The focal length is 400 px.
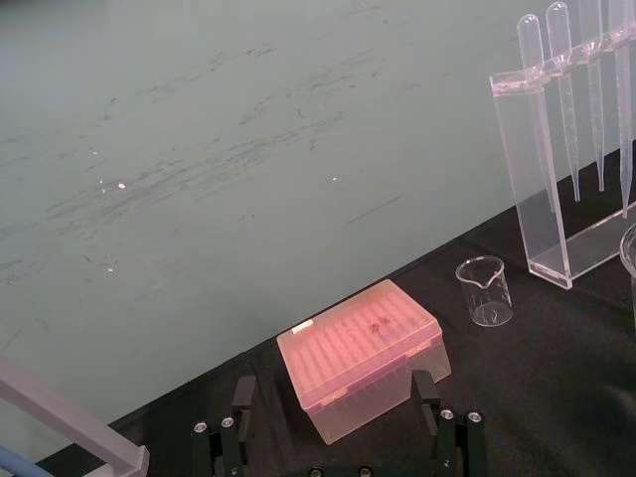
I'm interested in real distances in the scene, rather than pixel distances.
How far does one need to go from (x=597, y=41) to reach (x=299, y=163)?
42.6 centimetres

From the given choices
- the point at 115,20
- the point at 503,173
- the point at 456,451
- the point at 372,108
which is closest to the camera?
the point at 456,451

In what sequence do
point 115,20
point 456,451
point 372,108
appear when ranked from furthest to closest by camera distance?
point 372,108 > point 115,20 > point 456,451

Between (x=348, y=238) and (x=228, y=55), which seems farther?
(x=348, y=238)

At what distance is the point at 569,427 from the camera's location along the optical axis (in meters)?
0.241

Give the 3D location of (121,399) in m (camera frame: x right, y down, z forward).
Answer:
(-0.349, 0.282, 0.684)

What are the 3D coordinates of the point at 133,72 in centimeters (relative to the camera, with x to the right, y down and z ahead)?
(-25.8, -22.9, 53.6)

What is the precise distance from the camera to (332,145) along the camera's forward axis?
0.654m

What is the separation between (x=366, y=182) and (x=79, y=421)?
524 millimetres

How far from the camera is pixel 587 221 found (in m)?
0.398

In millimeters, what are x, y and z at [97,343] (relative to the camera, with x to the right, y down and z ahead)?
(-366, 172, 640)

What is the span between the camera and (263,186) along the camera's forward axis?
2.096ft

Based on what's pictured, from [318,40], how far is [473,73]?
0.290 meters

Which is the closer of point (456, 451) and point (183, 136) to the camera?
point (456, 451)

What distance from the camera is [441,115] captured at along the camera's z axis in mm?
699

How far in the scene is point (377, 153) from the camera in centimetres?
68.3

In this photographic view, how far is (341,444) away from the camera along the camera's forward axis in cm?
30.2

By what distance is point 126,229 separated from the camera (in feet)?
1.950

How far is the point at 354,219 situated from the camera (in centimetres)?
70.9

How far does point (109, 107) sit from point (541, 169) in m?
0.535

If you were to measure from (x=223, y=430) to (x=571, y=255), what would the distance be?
31.8 cm

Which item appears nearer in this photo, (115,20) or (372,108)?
(115,20)

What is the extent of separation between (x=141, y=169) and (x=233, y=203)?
0.465 feet
